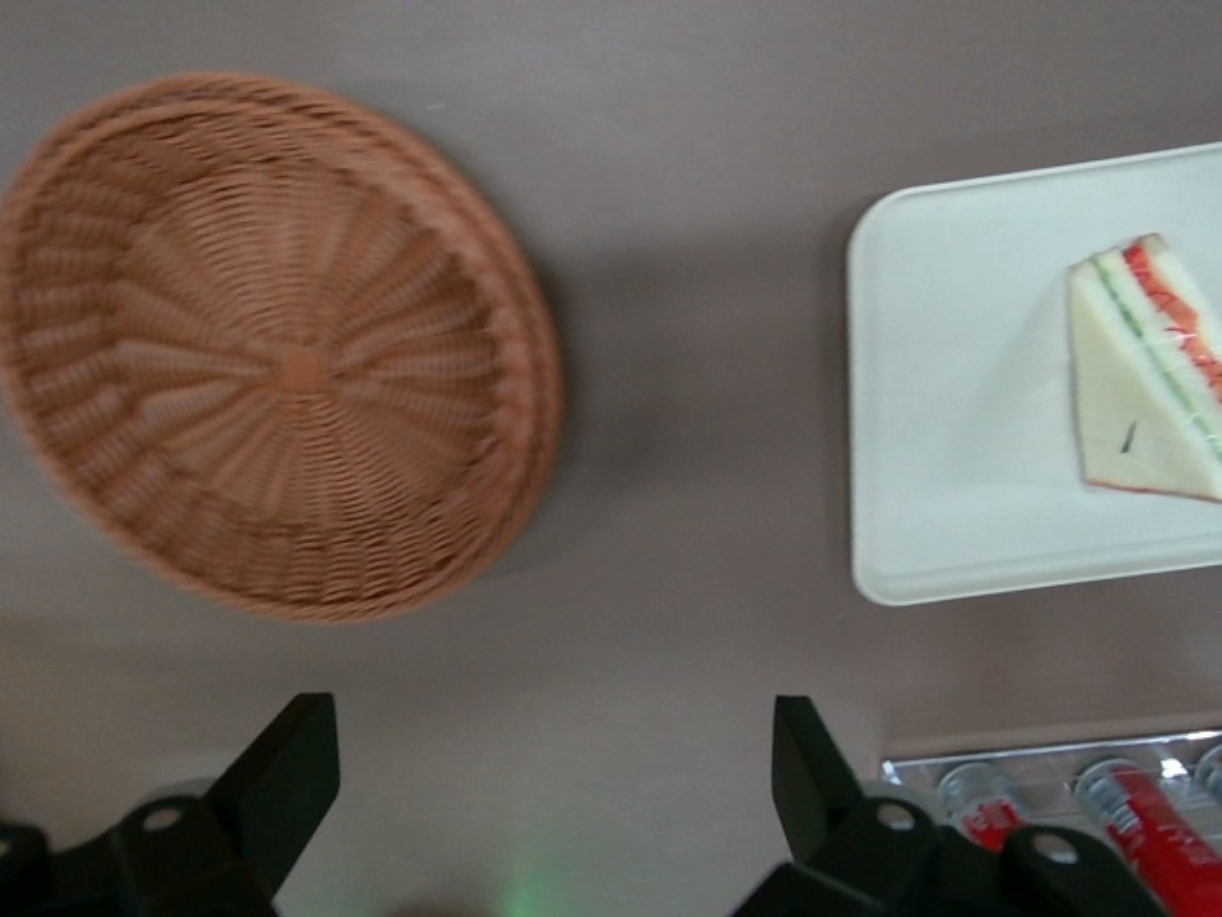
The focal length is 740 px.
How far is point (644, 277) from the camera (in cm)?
41.6
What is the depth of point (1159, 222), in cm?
40.5
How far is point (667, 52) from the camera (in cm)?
37.0
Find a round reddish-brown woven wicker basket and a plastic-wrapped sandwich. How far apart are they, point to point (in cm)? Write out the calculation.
Round reddish-brown woven wicker basket: pixel (281, 367), depth ≈ 42.0 cm
Plastic-wrapped sandwich: pixel (1148, 333), depth ≈ 39.5 cm
Gap across the image ≈ 47.7 cm
Depth gap = 42.0 - 39.5 = 2.5 cm
Straight-line distance = √(gap across the image² + depth gap²) = √(47.7² + 2.5²) = 47.8 cm
